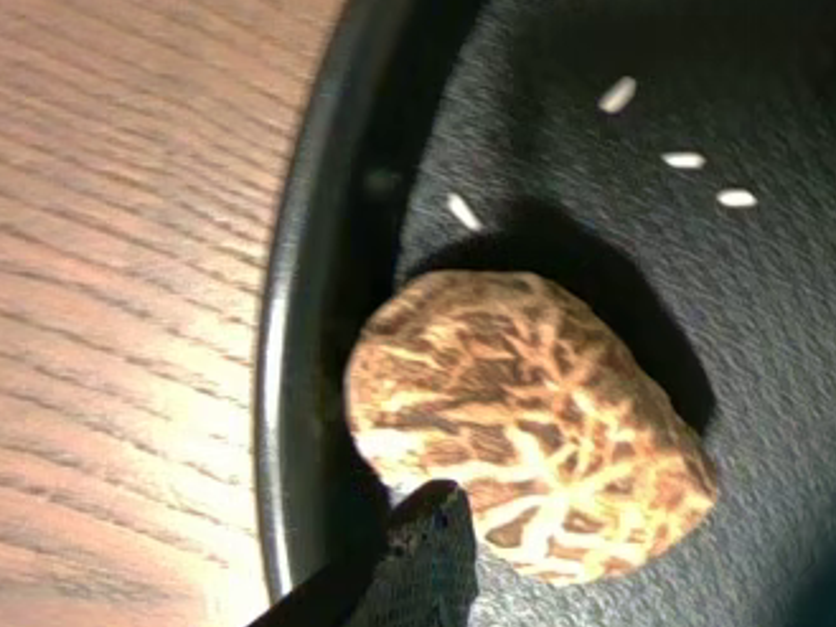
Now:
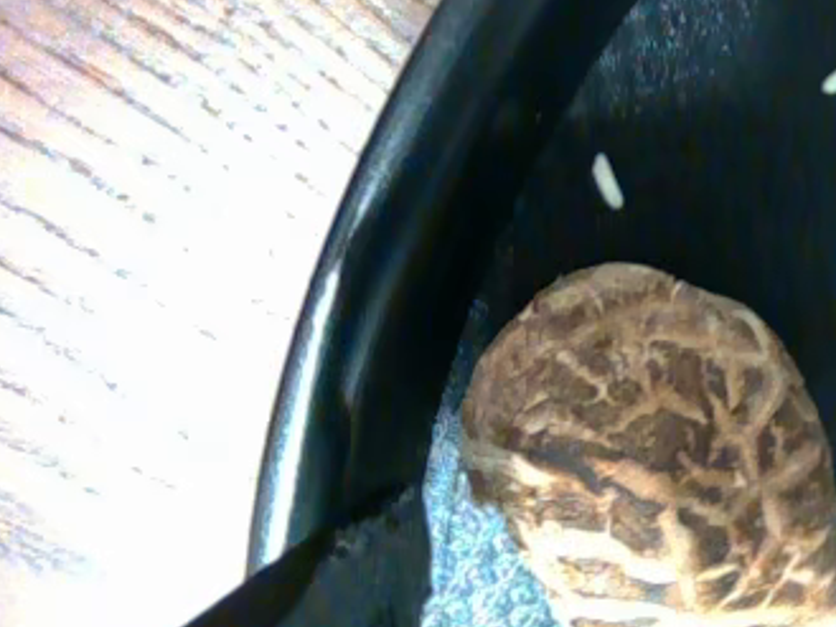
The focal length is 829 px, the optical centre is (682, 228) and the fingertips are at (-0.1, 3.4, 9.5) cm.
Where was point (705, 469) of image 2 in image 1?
[524, 388]
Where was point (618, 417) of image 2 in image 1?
[450, 376]
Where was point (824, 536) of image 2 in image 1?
[630, 403]
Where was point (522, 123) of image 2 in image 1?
[386, 182]
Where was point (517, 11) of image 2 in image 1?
[356, 105]
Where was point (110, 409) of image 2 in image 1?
[145, 465]
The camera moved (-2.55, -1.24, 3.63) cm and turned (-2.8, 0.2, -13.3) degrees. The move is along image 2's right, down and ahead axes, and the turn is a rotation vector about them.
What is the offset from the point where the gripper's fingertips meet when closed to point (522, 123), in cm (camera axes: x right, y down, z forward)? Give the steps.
Match in image 1: (386, 182)
Lens distortion: small
Corrected for the turn = (386, 182) rotated by (2.8, -0.2, 13.3) degrees = (404, 74)
Parallax in x = 404 − 522 = -118 px
Pixels from centre = 404 − 682 = -278 px
Depth = (focal length × move right − pixels from centre × move ahead) / parallax = (829 × (-2.55) − (-278) × 3.63) / (-118) = (-2113.95 − (-1009.14)) / (-118) = -1104.81 / (-118) = 9.4 cm
Right of the camera = (x − centre x) × depth / focal length = (522 − 682) × 9.4 / 829 = -1.8 cm
Down from the camera = (y − centre y) × depth / focal length = (123 − 228) × 9.4 / 829 = -1.2 cm
Offset = (right, down, depth) − fingertips = (-1.8, -1.2, 9.4) − (-0.1, 3.4, 9.5) = (-1.7, -4.6, -0.1) cm
Between the fingers? no
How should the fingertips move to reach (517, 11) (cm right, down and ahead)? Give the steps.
Match in image 1: (356, 105)
Lens distortion: small
Corrected for the turn = (356, 105) rotated by (2.8, -0.2, 13.3) degrees = (391, -10)
Parallax in x = 391 − 517 = -126 px
Pixels from centre = 391 − 682 = -291 px
Depth = (focal length × move right − pixels from centre × move ahead) / parallax = (829 × (-2.55) − (-291) × 3.63) / (-126) = (-2113.95 − (-1056.33)) / (-126) = -1057.62 / (-126) = 8.4 cm
Right of the camera = (x − centre x) × depth / focal length = (517 − 682) × 8.4 / 829 = -1.7 cm
Down from the camera = (y − centre y) × depth / focal length = (11 − 228) × 8.4 / 829 = -2.2 cm
Offset = (right, down, depth) − fingertips = (-1.7, -2.2, 8.4) − (-0.1, 3.4, 9.5) = (-1.6, -5.6, -1.1) cm
Between the fingers? no
